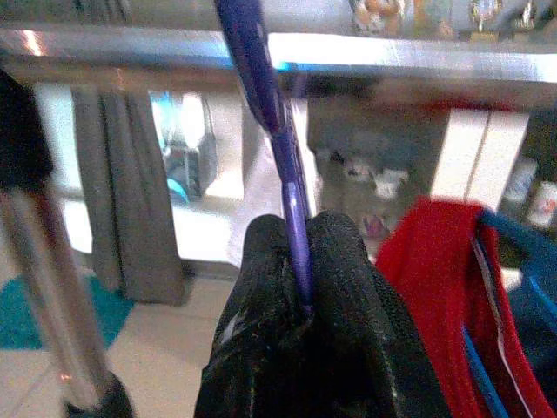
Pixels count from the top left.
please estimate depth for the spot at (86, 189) Approx. 0.995 m
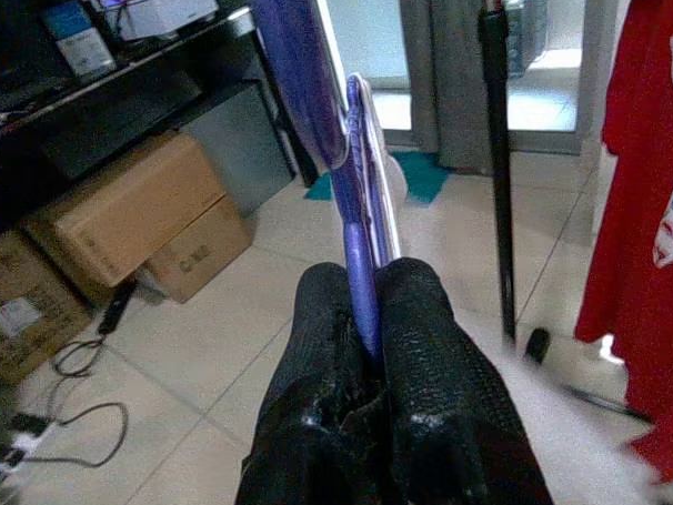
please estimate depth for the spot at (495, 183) Approx. 0.615 m
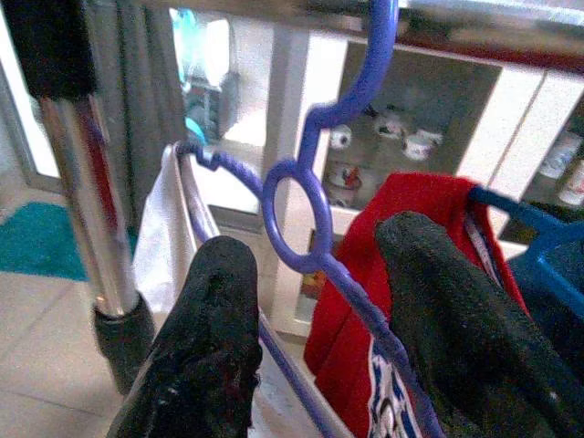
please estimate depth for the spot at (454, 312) Approx. 0.064 m
